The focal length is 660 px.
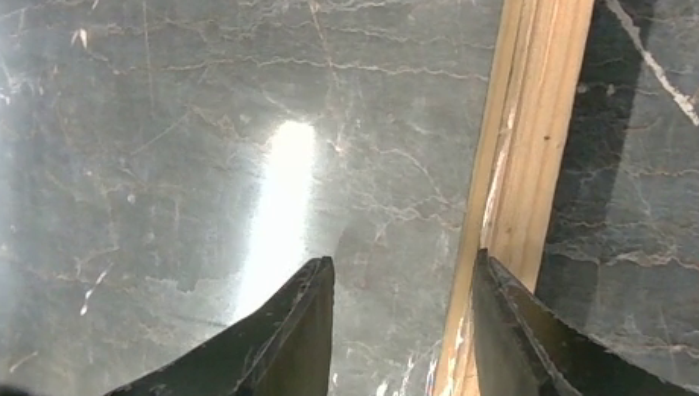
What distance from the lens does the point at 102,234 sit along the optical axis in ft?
0.949

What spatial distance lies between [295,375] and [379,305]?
0.107m

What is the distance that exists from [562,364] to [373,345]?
12.5 cm

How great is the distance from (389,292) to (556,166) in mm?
72

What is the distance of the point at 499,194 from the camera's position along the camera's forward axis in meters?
0.150

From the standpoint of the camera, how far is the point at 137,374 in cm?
28.5

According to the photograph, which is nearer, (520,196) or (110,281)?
(520,196)

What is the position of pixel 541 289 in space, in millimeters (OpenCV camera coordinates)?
(50, 24, 167)

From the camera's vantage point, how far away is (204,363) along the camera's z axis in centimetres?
8.9

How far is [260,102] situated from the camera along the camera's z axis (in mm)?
223

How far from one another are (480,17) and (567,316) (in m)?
0.081

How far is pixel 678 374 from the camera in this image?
0.148 m

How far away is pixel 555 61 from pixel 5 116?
0.929ft

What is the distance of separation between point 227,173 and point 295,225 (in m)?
0.035

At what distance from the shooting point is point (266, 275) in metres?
0.230

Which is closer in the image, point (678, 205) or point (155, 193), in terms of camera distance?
point (678, 205)

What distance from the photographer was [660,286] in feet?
0.486

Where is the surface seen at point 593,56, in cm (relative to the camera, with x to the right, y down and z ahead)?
(5.9, -3.4, 15.2)

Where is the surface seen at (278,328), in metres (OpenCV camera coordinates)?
(-0.010, 0.020, 0.100)

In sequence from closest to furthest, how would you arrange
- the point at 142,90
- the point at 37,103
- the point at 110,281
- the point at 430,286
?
the point at 430,286 < the point at 142,90 < the point at 110,281 < the point at 37,103

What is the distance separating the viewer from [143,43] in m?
0.259

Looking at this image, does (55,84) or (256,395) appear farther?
(55,84)

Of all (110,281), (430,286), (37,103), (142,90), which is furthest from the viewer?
(37,103)
